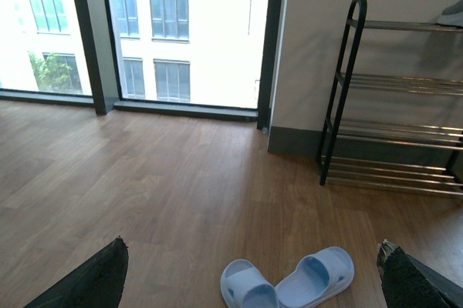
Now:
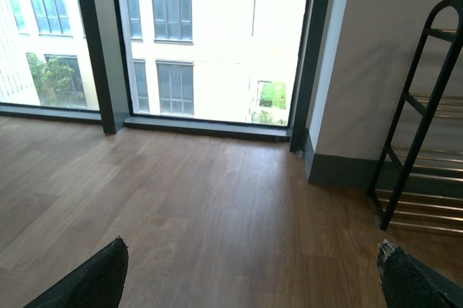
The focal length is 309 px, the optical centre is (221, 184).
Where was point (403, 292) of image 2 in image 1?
on the gripper
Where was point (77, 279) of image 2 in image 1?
on the gripper
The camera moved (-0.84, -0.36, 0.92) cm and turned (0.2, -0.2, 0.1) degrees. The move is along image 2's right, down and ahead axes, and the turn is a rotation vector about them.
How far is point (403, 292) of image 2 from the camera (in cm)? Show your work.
Same point in image 1: it moves with the camera, so can't triangulate
Estimated depth ≈ 8.4 cm
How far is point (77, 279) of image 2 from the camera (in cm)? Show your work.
Same point in image 1: it moves with the camera, so can't triangulate
Estimated depth ≈ 7.7 cm
